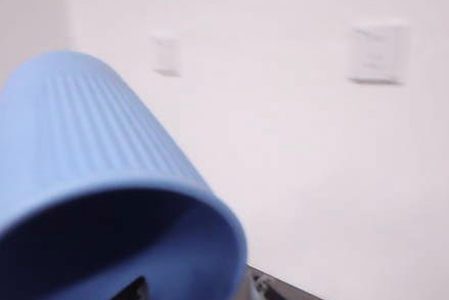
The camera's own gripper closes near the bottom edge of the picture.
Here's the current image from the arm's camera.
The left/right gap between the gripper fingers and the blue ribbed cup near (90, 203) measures 5cm to the left.
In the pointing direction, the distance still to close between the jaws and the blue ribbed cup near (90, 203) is 6cm.
